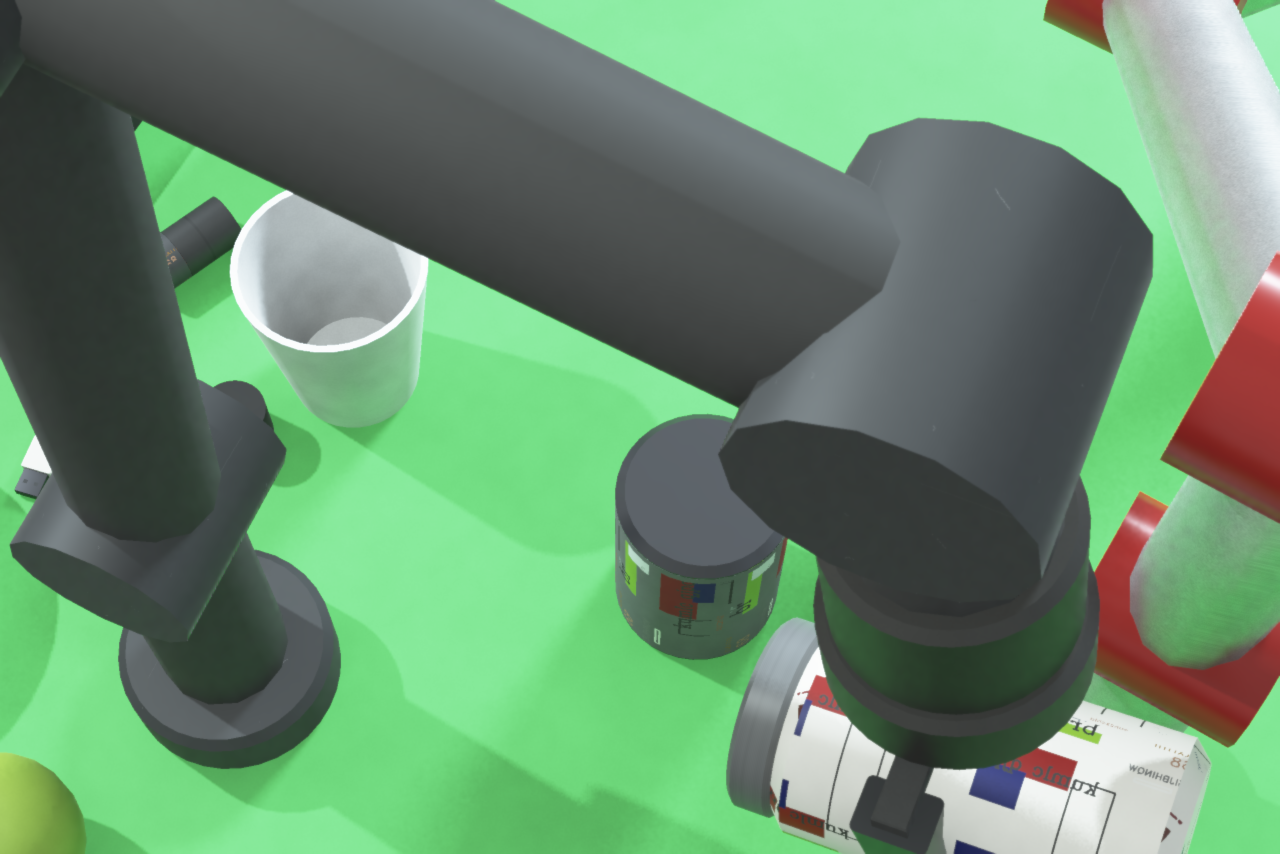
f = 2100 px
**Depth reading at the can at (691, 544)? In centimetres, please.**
~85.3 cm.

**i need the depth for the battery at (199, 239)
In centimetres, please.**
~100.9 cm.

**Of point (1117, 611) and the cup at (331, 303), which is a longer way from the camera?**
The cup at (331, 303).

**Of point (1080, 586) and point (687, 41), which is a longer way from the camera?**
Point (687, 41).

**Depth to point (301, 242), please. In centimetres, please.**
~95.6 cm.

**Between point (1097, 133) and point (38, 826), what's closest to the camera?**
Point (38, 826).

